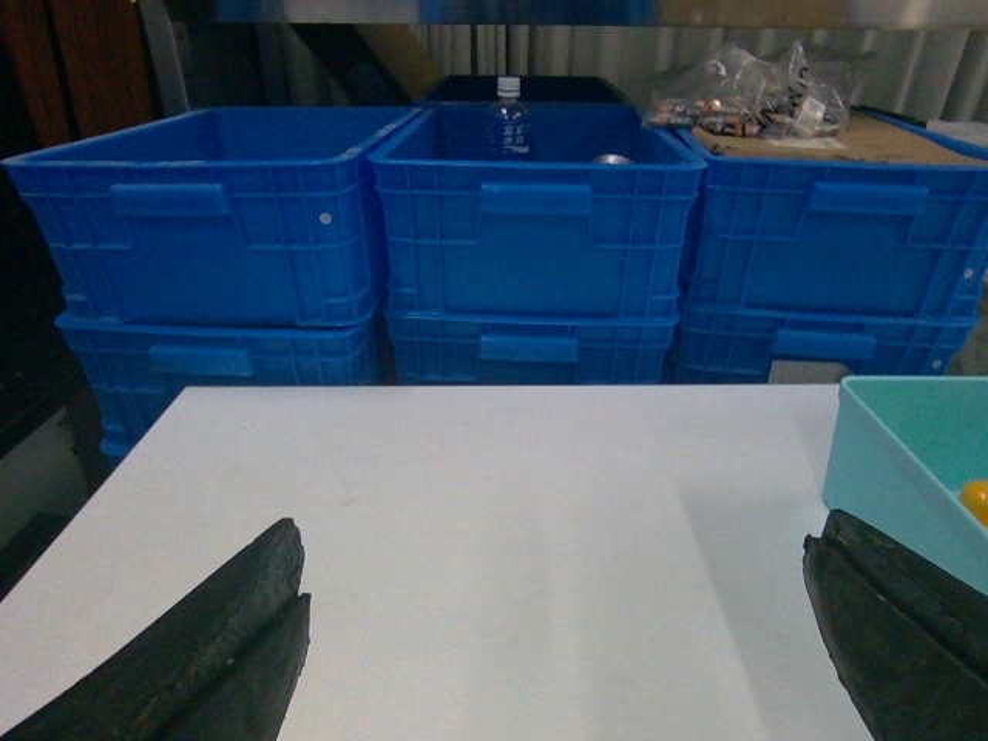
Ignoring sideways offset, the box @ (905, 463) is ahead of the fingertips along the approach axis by 21.2 centimeters.
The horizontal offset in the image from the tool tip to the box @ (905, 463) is 22.3 centimeters right.
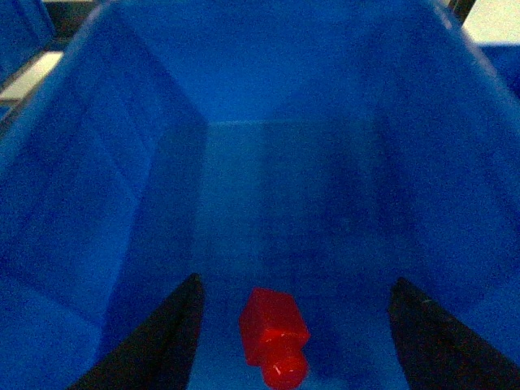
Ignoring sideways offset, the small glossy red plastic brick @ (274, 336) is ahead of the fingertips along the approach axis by 6.5 centimeters.
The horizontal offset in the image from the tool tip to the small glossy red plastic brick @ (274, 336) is 0.4 centimeters left.
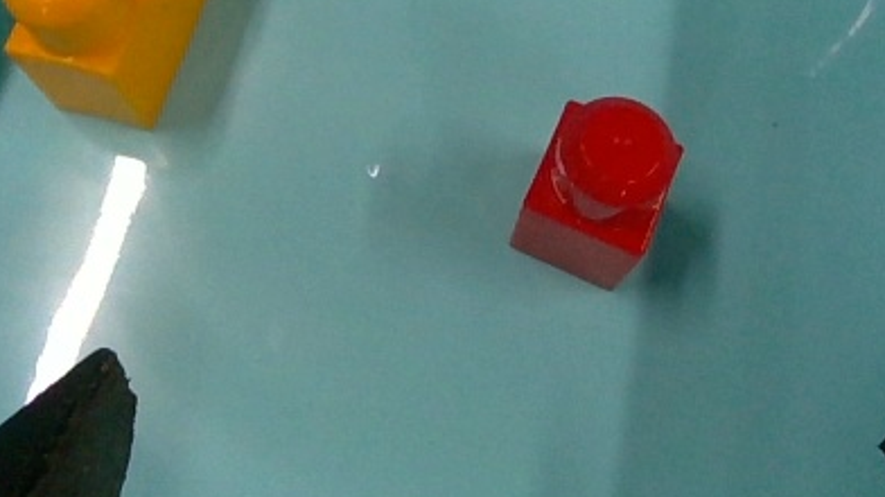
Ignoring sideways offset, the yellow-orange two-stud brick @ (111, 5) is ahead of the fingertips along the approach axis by 13.0 centimeters.
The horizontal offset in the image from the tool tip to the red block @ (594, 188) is 2.8 centimeters right.
